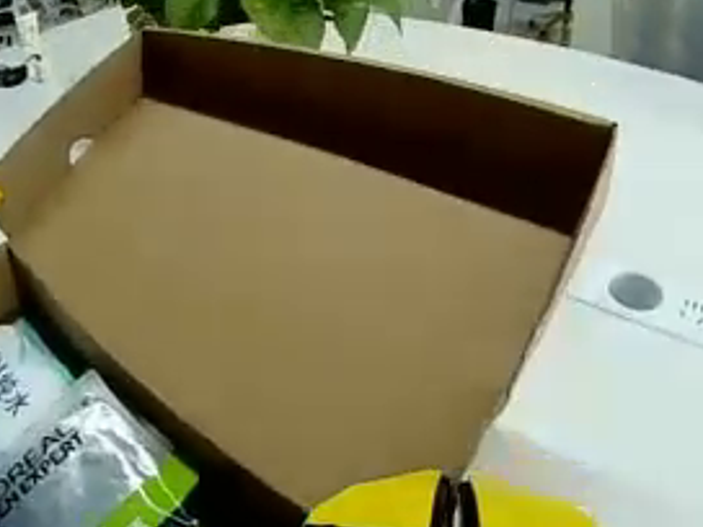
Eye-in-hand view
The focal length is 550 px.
Camera distance of the box near (298, 269)?
0.214 metres

Could you estimate how far the spot at pixel (492, 370) is from the camera?
0.171 metres

Estimate the true distance between the box near (298, 269) and the spot at pixel (208, 55).
0.144 metres

what is distance of the spot at pixel (494, 308) to the camera
0.183 metres

